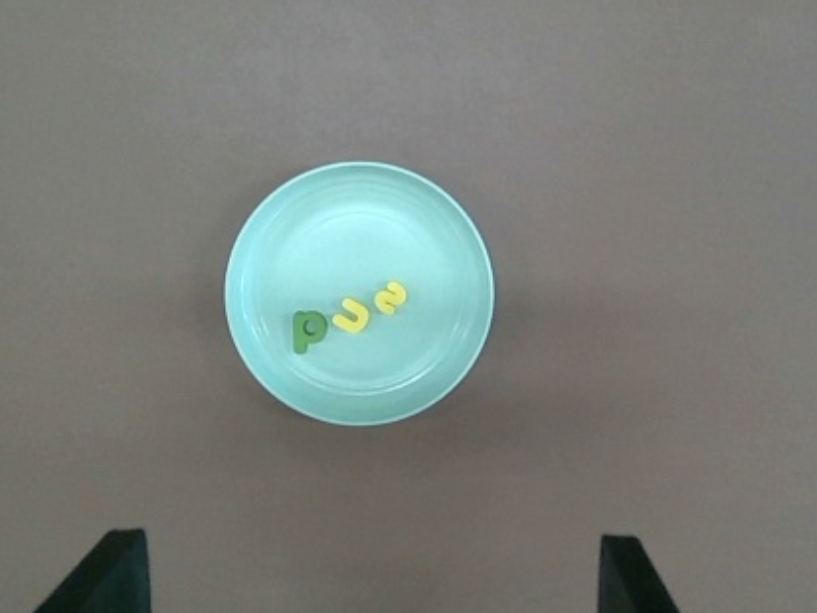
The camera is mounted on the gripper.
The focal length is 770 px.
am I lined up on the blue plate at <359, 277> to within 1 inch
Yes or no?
No
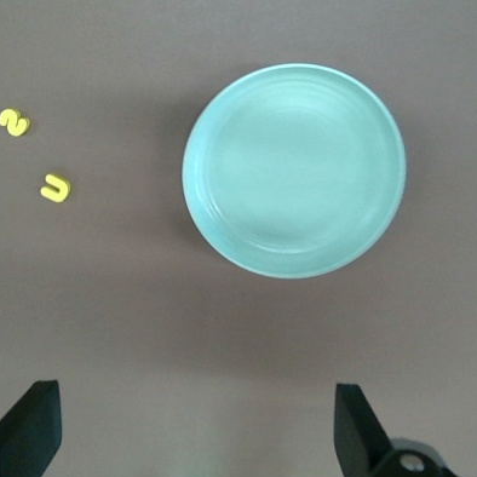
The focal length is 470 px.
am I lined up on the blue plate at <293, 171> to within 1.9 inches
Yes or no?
No
